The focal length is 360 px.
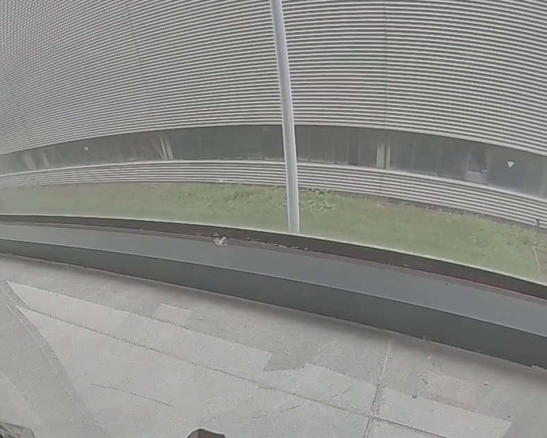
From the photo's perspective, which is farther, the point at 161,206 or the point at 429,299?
the point at 161,206

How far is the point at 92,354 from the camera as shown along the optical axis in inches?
15.30

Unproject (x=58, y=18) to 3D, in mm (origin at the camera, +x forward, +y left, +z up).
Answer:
(460, 283, 312)

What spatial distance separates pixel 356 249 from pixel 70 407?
1.275 ft

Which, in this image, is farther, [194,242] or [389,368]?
[194,242]

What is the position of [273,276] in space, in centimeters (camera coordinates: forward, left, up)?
(42.6, -0.1, -6.7)

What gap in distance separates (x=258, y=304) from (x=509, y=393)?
0.304 meters

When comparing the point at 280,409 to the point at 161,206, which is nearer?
the point at 280,409

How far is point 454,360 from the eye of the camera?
0.356 m

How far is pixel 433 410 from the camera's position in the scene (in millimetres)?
308

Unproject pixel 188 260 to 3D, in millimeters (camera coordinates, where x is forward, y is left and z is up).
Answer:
(472, 112, -52)

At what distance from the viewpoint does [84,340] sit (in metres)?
0.410

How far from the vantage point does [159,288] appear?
1.615ft

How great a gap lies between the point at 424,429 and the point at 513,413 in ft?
0.330

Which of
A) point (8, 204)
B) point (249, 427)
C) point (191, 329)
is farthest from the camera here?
point (8, 204)

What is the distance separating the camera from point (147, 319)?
1.438ft

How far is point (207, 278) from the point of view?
0.467 m

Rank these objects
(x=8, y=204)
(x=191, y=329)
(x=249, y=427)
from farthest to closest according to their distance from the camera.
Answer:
(x=8, y=204) > (x=191, y=329) > (x=249, y=427)

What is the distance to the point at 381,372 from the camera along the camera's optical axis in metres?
0.349

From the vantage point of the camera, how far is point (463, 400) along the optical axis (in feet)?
1.030

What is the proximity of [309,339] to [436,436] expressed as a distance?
168mm

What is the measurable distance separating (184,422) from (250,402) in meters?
0.071

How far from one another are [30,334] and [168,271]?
22.8 centimetres
